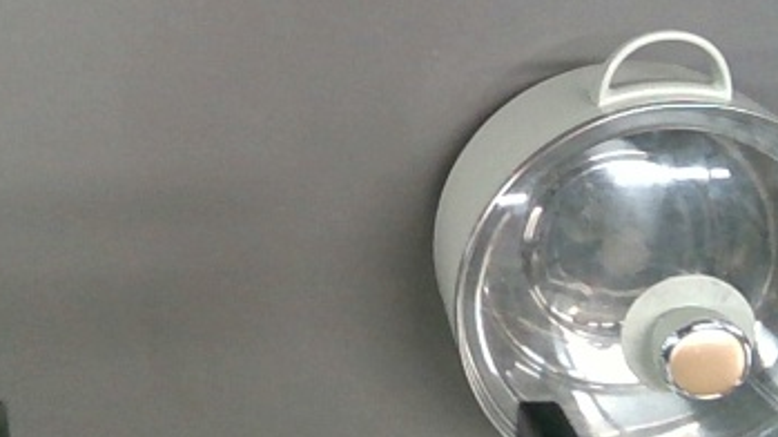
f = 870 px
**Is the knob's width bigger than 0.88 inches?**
Yes

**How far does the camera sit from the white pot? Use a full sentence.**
From the viewpoint of this photo, the white pot is 20.1 inches away.

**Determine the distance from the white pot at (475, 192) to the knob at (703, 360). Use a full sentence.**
A string stretched from the white pot to the knob would measure 5.9 inches.

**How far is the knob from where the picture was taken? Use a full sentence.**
The camera sees the knob at a depth of 16.7 inches.

